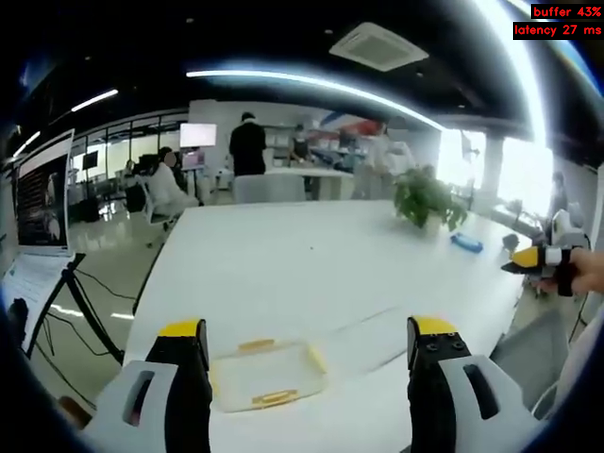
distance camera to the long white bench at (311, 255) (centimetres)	61.6
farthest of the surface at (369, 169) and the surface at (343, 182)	surface at (343, 182)
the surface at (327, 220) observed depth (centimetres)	94.3
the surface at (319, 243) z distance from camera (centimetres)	69.3
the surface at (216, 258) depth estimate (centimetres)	55.8
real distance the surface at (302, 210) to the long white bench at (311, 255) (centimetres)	48.2
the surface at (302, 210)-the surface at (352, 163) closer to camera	surface at (302, 210)
